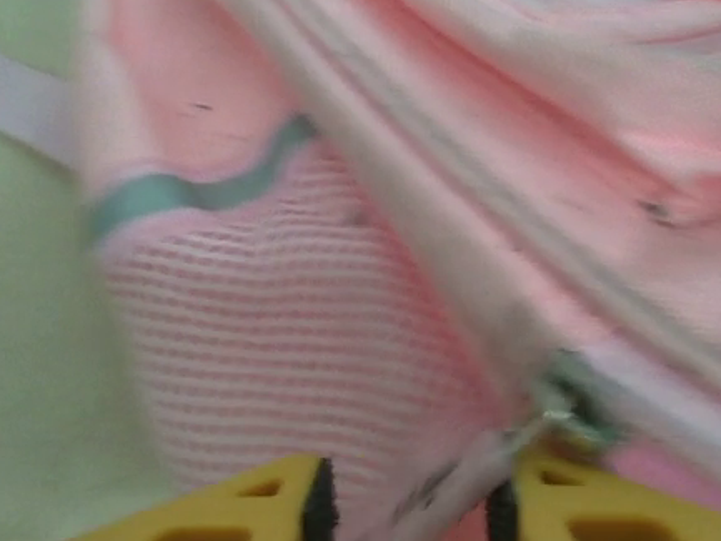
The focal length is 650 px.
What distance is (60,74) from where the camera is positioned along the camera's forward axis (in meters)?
0.229

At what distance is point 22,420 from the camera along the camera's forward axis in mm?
190

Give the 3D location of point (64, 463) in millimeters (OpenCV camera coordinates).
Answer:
(-83, 54, 189)

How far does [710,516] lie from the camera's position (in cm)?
6.7

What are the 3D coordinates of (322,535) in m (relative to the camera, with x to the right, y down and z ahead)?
(-0.005, 0.034, 0.086)

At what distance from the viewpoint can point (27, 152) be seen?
0.712 ft

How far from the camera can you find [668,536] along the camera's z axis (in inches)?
2.62

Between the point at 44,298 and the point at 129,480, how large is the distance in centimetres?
6.0

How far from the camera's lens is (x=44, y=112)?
0.729 ft

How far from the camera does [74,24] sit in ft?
0.774

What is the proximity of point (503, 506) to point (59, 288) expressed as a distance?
16.9cm

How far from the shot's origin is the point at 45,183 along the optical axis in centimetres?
21.5

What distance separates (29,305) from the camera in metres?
0.201

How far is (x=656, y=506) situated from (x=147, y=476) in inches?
6.24

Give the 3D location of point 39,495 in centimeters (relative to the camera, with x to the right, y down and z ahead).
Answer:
(-8.7, 6.1, 18.5)

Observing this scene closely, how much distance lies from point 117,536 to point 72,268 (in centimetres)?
15.4
